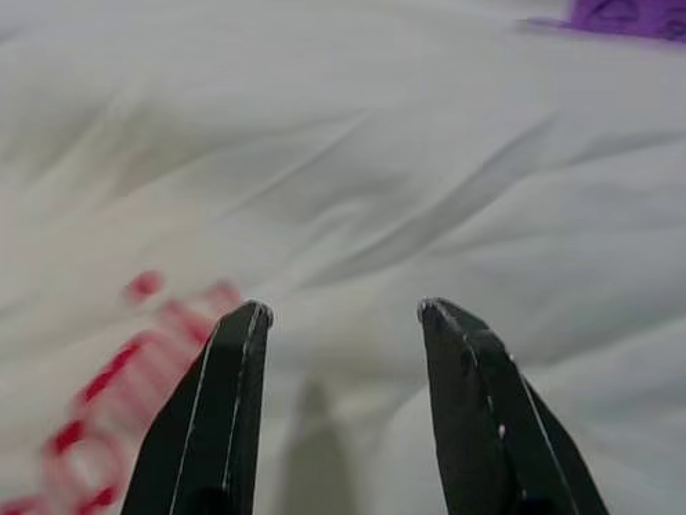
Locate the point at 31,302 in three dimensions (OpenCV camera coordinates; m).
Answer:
(-0.076, 0.011, 0.133)

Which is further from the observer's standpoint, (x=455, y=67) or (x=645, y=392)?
(x=455, y=67)

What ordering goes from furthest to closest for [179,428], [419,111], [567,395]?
[419,111]
[567,395]
[179,428]

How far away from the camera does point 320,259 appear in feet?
0.478

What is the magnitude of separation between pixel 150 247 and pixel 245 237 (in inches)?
0.98

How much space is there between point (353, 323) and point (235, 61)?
8.8 centimetres

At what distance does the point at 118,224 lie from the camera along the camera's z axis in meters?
0.146

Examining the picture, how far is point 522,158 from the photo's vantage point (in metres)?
0.163

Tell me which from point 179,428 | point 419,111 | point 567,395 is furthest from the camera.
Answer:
point 419,111

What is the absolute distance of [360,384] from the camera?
0.431ft

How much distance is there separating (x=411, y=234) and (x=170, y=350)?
67 mm

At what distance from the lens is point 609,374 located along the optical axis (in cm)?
13.3

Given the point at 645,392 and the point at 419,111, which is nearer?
the point at 645,392

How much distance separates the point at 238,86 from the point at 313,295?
0.223ft

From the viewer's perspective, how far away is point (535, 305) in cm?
14.1

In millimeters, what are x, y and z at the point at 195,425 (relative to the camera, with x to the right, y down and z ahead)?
(-20, 22, 74)

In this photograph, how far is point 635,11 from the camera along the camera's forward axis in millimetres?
204

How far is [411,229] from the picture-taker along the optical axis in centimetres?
15.0

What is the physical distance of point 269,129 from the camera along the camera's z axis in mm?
158

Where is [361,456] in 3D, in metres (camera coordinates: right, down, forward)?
(0.004, 0.044, 0.125)

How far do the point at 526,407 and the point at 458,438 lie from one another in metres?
0.016

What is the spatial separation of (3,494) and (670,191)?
0.184m

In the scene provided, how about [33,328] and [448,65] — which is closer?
[33,328]
